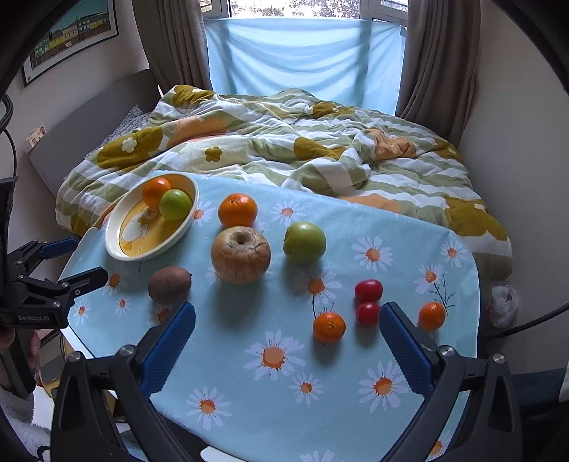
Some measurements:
| the spot at pixel [340, 63] z-depth | 101 cm |
| the spot at pixel [365, 95] z-depth | 114 cm |
| the spot at pixel [227, 330] z-depth | 24 cm |
| the spot at pixel [406, 100] z-depth | 98 cm |
